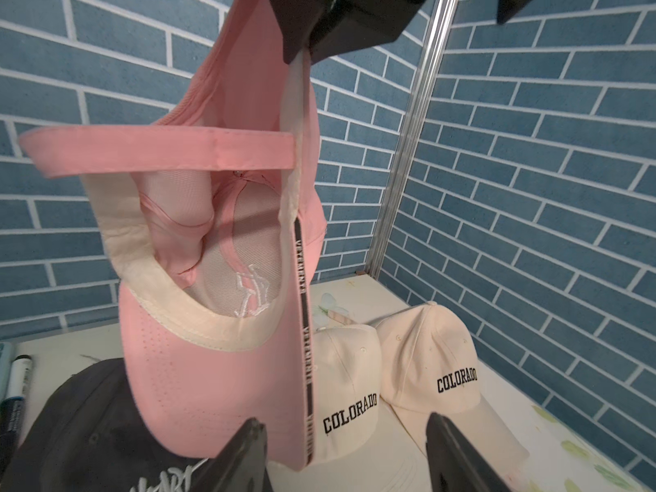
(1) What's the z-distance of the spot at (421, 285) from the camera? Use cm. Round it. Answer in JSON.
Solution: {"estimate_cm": 68}
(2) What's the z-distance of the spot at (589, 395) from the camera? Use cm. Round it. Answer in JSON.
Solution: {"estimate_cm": 42}
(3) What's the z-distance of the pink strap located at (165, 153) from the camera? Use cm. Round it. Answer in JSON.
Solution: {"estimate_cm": 11}
